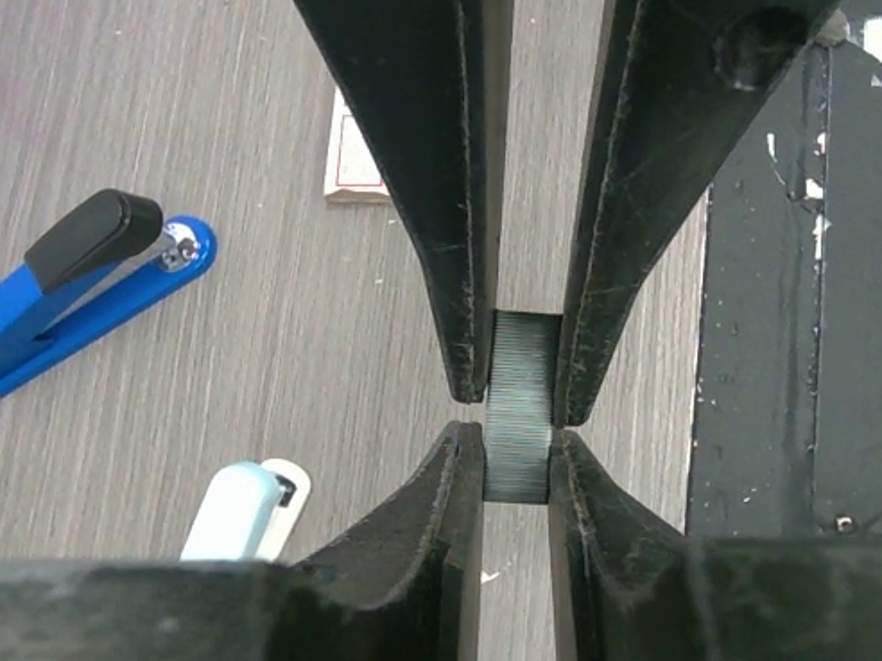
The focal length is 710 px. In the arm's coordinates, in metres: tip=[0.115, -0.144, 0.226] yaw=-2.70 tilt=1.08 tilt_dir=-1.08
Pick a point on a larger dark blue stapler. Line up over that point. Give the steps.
Larger dark blue stapler: at (110, 260)
Where the gripper would land: (512, 441)
Offset right in the image ~ -0.218 m
Offset up in the image ~ 0.102 m
Image right, in the arm's axes = (cos(yaw), sin(yaw)) = (cos(-2.70), sin(-2.70)) = (-0.904, -0.427)
Image up, in the arm's axes = (-sin(yaw), cos(yaw)) = (0.427, -0.904)
Move = offset right * image right + offset up * image up = -0.218 * (-0.904, -0.427) + 0.102 * (0.427, -0.904) = (0.241, 0.001) m
New position = tip + move = (0.115, -0.144) + (0.241, 0.001) = (0.356, -0.143) m
Length of the move = sqrt(0.241**2 + 0.001**2) = 0.241 m
Lined up before the move (within 0.02 m)? 0.241 >= 0.02, so no
